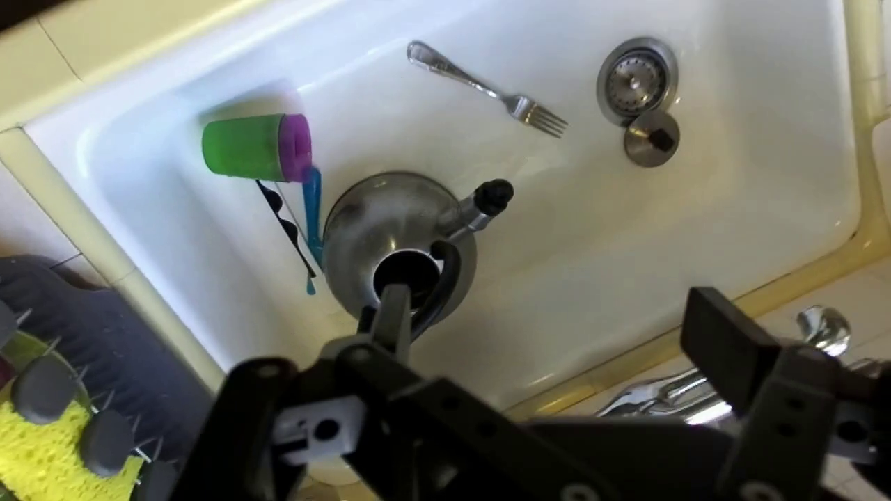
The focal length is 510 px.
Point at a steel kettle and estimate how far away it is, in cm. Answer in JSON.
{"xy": [362, 223], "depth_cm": 58.6}
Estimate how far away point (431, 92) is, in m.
0.614
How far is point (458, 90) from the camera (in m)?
0.618
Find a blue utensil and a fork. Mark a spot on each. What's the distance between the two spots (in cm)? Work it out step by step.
Blue utensil: at (312, 208), depth ≈ 64.0 cm
Fork: at (480, 88), depth ≈ 62.1 cm
Offset across the image ≈ 25.5 cm
Depth offset = 64.0 − 62.1 = 1.9 cm
Straight-line distance = √(offset across the image² + depth offset²) = √(25.5² + 1.9²) = 25.6 cm
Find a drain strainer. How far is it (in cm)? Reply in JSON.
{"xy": [635, 81], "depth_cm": 65.1}
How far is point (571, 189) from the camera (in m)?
0.690
